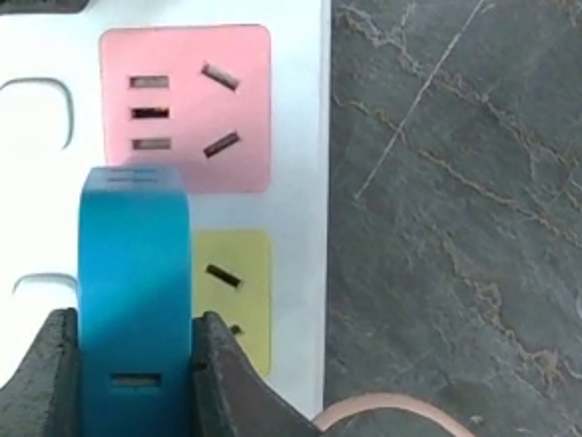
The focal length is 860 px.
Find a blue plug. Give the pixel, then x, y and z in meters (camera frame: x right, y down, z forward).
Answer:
[132,248], at (-0.022, 0.004, 0.119)

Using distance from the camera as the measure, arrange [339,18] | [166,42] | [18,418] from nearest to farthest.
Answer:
[18,418]
[166,42]
[339,18]

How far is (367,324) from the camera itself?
8.73 inches

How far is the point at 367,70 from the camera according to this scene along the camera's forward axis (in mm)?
204

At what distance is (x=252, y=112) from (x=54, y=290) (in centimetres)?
5.7

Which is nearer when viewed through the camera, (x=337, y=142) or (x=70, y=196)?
(x=70, y=196)

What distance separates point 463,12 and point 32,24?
9.7 cm

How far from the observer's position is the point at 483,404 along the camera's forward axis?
0.230 meters

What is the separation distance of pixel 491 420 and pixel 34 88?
5.65 inches

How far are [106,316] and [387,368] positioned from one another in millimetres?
121

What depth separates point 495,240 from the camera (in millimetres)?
219

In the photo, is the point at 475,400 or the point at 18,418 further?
the point at 475,400

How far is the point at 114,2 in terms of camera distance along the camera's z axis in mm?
166

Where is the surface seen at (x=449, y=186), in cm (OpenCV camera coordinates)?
(3.7, -0.7, 21.4)

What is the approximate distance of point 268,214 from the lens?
0.180m

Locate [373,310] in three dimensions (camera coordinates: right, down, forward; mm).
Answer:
(20, 23, 221)

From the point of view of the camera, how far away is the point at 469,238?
21.8 cm

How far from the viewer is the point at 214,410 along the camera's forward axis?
0.100 meters
